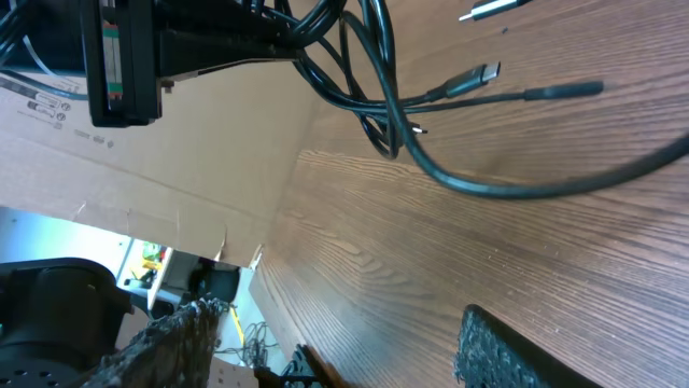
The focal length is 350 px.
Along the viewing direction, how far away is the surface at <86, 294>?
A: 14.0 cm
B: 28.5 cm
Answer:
B
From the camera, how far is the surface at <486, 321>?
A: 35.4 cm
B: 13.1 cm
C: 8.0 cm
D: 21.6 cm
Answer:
C
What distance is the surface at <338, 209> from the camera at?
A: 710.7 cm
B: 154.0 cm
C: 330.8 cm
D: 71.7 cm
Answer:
D
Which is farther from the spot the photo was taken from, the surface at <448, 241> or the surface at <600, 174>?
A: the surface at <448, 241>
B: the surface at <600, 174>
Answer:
A
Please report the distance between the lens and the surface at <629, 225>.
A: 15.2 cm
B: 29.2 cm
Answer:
B
